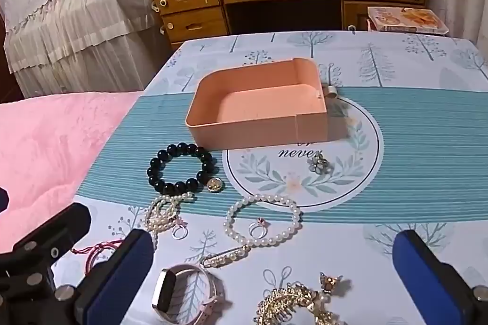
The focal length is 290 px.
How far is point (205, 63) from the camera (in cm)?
54.6
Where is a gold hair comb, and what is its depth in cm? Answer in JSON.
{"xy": [276, 309], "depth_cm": 22.8}
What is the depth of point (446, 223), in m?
0.253
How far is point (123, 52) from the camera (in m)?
1.257
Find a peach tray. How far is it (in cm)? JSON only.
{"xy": [273, 103], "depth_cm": 42.0}
